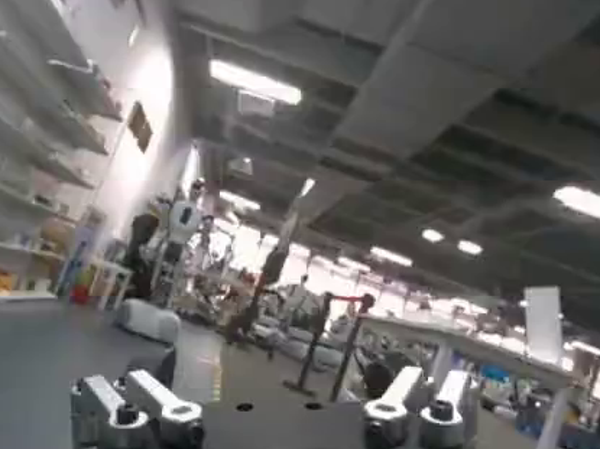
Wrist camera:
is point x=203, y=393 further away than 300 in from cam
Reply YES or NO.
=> NO
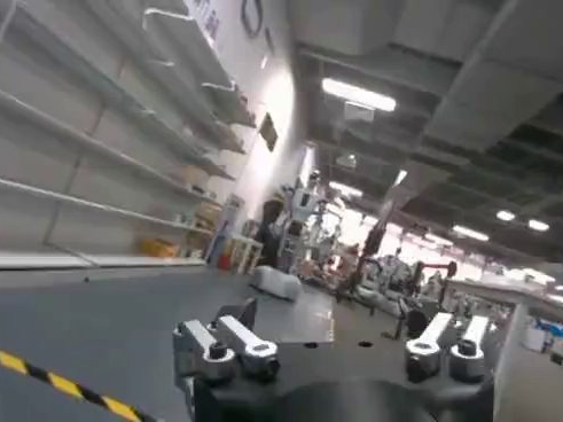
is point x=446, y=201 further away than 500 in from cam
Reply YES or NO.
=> NO
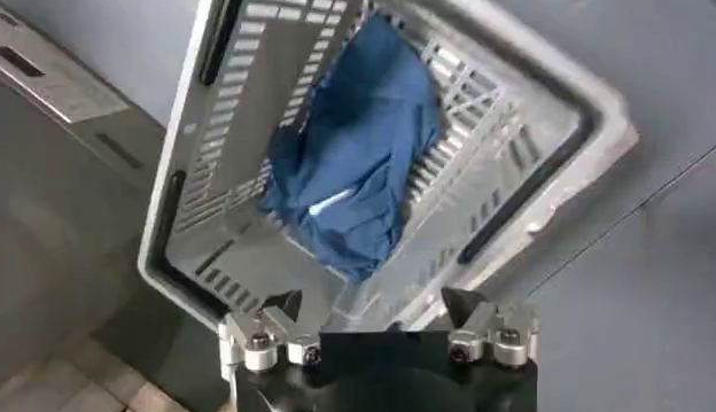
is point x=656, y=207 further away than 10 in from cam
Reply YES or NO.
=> YES
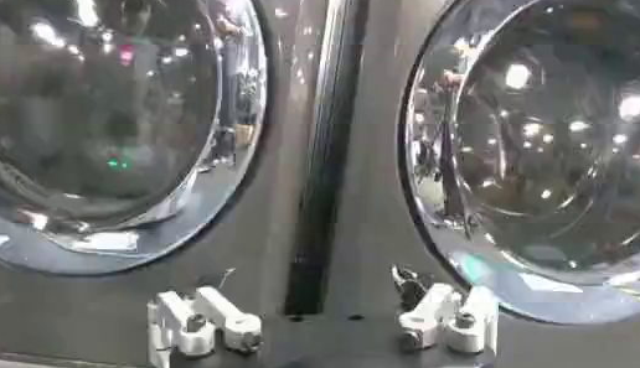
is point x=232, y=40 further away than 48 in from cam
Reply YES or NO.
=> NO
